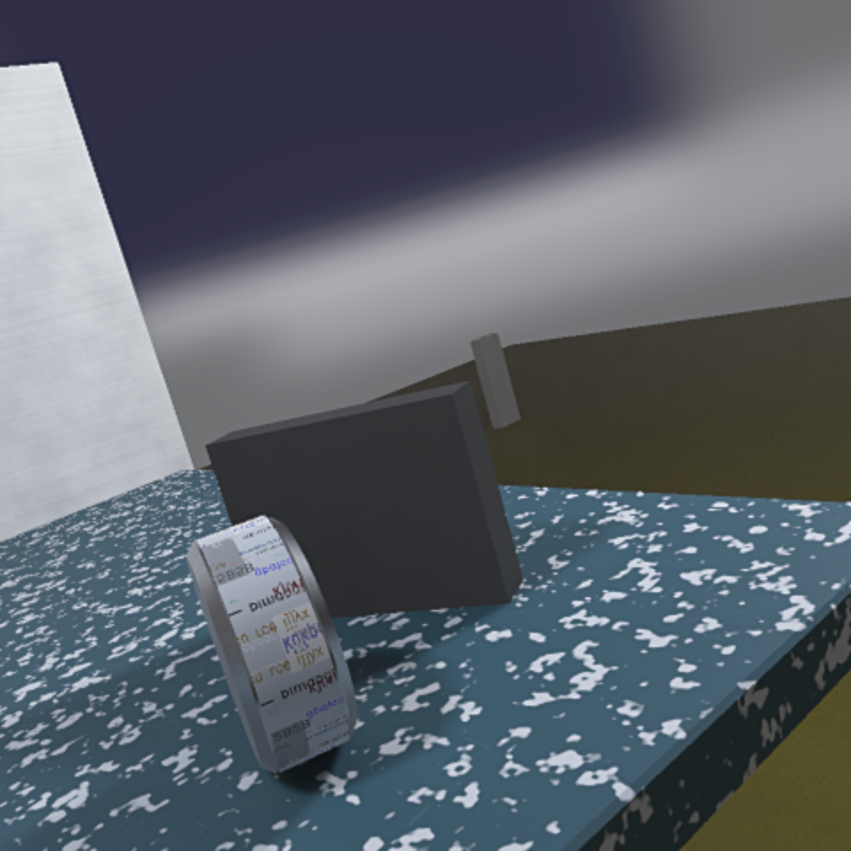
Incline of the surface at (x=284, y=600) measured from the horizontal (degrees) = 55
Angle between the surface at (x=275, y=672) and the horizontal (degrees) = 83
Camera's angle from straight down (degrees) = 79
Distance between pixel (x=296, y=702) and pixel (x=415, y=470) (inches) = 5
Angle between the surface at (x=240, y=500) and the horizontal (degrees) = 90
